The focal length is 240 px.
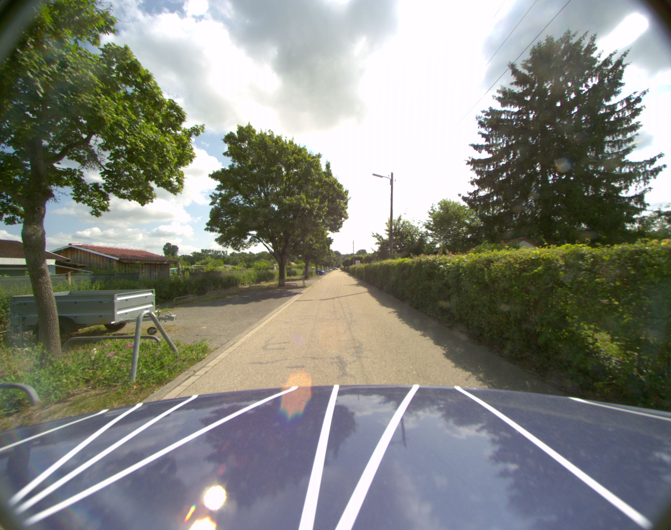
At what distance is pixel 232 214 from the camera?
47.8 feet

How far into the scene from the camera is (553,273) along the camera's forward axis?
2974mm

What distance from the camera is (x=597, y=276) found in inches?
100

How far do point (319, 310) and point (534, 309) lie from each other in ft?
22.1

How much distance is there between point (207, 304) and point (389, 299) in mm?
8861

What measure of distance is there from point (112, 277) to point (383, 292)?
12.9 meters

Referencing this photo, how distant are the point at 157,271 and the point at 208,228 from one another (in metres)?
4.19

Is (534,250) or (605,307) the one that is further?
(534,250)

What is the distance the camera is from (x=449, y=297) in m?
5.67

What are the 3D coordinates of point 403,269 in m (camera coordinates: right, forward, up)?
(2.64, 9.36, -0.06)

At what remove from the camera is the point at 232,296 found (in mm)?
14260

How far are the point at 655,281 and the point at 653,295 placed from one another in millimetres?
150

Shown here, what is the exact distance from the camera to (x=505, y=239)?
50.5 ft

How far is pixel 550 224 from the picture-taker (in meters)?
15.4

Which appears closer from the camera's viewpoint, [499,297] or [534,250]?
[499,297]

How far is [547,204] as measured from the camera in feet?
54.7

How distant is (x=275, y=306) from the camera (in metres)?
10.2

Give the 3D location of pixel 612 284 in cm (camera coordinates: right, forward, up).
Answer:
(282, 242, -18)

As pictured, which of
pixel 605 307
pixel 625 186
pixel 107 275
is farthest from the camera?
pixel 625 186

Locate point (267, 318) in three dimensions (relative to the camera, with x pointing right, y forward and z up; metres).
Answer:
(-2.32, 7.90, -1.69)

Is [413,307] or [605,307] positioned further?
[413,307]

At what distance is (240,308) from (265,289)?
814 centimetres

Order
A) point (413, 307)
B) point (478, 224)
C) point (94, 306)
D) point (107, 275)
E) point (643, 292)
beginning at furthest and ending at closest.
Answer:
point (478, 224) > point (107, 275) > point (413, 307) > point (94, 306) > point (643, 292)
